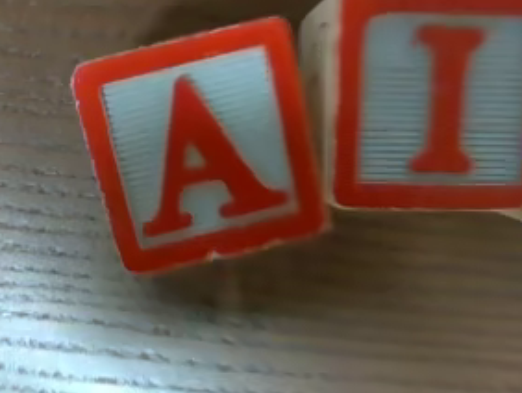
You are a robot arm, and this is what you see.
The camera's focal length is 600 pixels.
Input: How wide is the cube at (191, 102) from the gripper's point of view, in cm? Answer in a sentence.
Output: To fit around the cube at (191, 102), the fingers should spread 2.9 centimeters.
